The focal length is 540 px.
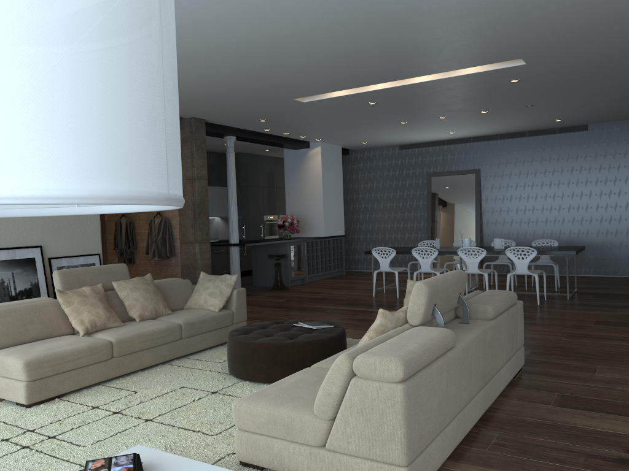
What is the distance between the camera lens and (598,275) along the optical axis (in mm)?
10714

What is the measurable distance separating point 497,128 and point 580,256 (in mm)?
3047

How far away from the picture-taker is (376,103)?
316 inches

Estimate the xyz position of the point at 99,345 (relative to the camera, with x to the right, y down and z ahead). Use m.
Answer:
(-1.77, 0.91, 4.48)

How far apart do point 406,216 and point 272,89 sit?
6.59 meters

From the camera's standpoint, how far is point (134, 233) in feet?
31.2

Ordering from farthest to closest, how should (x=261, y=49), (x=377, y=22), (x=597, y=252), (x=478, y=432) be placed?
(x=597, y=252), (x=261, y=49), (x=377, y=22), (x=478, y=432)

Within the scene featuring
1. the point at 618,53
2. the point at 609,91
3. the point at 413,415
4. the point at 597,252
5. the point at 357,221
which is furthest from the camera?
the point at 357,221

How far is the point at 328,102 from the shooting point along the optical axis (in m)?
7.83

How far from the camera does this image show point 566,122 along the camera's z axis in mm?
10445

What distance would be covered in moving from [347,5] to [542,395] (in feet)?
10.8

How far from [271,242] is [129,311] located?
5.08 m

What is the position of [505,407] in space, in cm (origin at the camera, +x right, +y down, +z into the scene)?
(130, 117, 370)

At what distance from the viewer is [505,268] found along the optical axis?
38.2 ft

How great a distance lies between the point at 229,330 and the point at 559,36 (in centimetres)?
444

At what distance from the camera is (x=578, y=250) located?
26.5 feet

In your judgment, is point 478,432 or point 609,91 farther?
point 609,91

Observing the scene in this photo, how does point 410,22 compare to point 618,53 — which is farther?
point 618,53

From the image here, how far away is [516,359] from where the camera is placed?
427 centimetres

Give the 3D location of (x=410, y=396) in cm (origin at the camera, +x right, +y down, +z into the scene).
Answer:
(43, 72, 243)

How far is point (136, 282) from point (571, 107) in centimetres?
730

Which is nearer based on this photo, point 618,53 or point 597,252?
point 618,53

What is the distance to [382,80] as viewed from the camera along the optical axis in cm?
668
